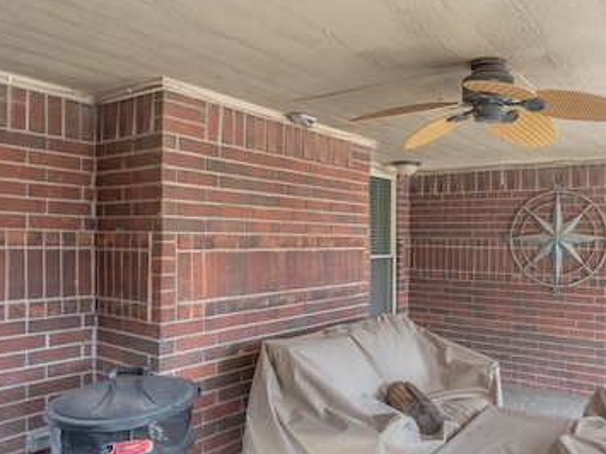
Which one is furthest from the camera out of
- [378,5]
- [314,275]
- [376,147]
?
[376,147]

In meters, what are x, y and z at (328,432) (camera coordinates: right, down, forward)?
(0.12, 0.88, 2.22)

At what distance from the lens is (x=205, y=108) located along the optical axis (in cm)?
281

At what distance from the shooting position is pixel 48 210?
282cm

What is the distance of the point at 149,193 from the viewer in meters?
2.68

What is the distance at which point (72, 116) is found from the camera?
2.92m

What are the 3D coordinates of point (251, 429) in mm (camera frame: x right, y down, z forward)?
(-228, 966, 2528)

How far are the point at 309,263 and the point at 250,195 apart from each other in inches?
25.2

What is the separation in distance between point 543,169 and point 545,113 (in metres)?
2.92

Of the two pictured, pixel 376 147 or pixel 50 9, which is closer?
pixel 50 9

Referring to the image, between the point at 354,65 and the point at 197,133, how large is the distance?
0.94 meters

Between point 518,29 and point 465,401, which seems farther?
point 465,401

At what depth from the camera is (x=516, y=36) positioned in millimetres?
1796

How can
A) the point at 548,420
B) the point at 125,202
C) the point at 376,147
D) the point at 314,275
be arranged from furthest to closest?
1. the point at 376,147
2. the point at 314,275
3. the point at 125,202
4. the point at 548,420

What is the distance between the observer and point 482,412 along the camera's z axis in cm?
249

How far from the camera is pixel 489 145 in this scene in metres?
3.96

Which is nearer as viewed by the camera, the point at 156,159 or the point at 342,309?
the point at 156,159

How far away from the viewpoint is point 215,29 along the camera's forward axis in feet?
6.45

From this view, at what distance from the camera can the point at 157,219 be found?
8.64ft

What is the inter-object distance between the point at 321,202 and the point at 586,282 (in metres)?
2.70

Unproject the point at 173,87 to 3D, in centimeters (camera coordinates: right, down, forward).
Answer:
(-60, -67, 266)

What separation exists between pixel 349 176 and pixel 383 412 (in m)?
1.82

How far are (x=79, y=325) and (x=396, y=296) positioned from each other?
131 inches
